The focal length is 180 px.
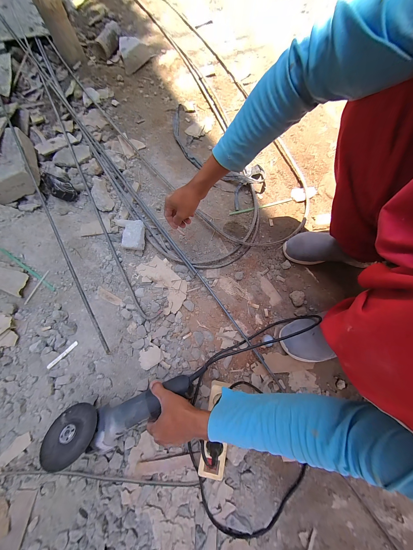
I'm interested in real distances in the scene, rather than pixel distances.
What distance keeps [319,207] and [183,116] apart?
707mm

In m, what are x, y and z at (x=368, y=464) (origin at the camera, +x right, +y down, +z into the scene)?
(0.206, 0.242, 0.230)

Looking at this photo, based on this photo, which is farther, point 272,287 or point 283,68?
point 272,287

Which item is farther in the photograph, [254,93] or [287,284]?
[287,284]

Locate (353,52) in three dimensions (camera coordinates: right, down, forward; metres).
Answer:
(0.156, -0.237, 0.193)

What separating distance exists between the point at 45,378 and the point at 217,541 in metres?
0.54

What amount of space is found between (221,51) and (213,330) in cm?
139.6

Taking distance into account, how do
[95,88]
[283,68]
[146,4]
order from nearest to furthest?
[283,68], [95,88], [146,4]

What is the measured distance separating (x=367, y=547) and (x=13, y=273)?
1084 millimetres

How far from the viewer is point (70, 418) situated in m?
0.37

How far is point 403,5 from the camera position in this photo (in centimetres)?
15.2

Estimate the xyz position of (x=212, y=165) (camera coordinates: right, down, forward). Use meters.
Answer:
(0.011, -0.223, 0.367)

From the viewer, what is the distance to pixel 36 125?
843 mm

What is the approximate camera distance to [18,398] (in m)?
0.44

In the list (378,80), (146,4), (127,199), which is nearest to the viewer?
(378,80)

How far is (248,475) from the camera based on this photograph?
424 millimetres

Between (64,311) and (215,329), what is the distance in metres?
0.43

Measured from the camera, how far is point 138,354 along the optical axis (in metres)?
0.49

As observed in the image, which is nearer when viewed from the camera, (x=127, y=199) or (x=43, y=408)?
(x=43, y=408)

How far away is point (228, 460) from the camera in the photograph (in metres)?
0.43

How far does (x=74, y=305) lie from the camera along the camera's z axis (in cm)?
52.5

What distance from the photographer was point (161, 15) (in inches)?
41.74

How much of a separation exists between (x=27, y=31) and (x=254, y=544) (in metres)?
2.40
